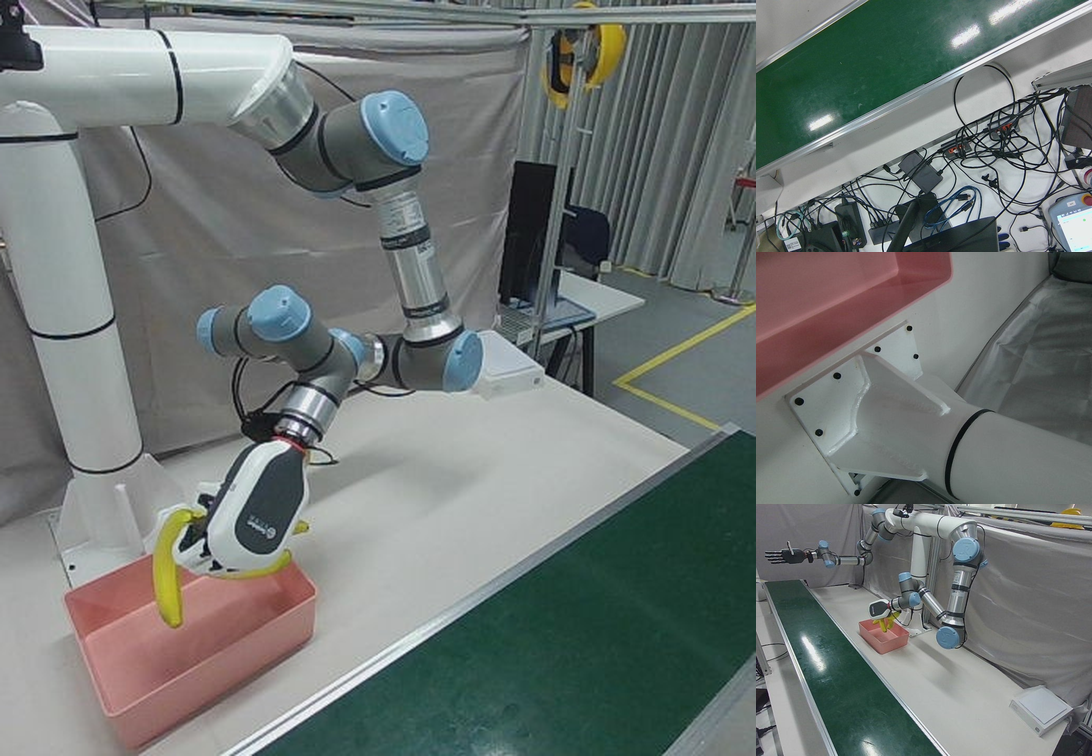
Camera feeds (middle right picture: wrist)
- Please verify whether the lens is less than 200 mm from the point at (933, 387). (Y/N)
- N
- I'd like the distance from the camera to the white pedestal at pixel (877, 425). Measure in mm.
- 374 mm
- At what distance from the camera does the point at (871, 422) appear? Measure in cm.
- 38.1 cm
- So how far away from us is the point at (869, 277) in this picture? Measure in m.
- 0.366 m
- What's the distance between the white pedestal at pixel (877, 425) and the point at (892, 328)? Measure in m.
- 0.175 m
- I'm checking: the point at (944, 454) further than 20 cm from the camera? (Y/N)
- Y
